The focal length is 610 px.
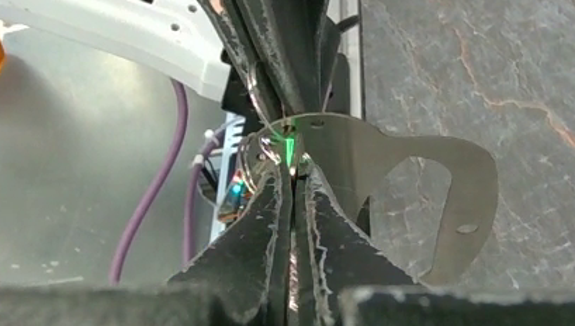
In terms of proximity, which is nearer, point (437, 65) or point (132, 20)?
point (132, 20)

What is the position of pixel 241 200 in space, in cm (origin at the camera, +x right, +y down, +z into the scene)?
(-3.8, 2.9, 50.5)

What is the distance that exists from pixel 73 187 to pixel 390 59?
32.1 centimetres

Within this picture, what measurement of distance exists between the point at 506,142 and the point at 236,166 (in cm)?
22.5

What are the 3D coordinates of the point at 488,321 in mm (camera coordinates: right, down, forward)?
(11, 9, 34)

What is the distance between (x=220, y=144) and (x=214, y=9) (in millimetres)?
391

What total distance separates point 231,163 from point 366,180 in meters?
0.362

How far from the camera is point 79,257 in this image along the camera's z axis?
1.763ft

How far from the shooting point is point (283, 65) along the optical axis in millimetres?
170

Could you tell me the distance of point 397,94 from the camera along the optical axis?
0.519 meters

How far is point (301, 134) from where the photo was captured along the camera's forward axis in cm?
16.9

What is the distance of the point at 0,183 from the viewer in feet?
2.045

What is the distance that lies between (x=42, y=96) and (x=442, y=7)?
1.443 ft

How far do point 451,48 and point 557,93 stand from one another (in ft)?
0.328

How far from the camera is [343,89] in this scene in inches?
21.19

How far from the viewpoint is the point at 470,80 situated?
19.74 inches

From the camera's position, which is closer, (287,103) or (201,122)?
(287,103)

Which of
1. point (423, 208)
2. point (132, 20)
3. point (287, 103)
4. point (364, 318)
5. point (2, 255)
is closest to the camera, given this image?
point (364, 318)

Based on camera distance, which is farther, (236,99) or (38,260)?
(38,260)

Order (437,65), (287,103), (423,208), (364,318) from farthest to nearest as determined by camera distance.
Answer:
(437,65) → (423,208) → (287,103) → (364,318)

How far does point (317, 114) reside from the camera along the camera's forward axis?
175 mm

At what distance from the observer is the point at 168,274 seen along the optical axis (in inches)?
19.60

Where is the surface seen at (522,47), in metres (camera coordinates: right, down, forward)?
(0.198, -0.098, 0.501)
